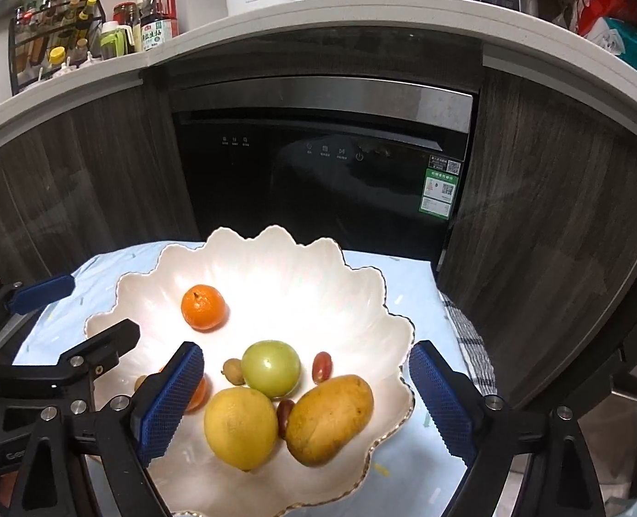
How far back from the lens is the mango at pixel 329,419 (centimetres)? Approximately 16.5cm.
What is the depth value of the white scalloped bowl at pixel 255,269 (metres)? Approximately 0.304m.
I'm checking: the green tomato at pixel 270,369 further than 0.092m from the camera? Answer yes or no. Yes.
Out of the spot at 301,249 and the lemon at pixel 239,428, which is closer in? The lemon at pixel 239,428.
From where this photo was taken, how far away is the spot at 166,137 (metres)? Approximately 0.560m.
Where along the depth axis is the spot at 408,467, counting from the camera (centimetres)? Approximately 17.0cm.
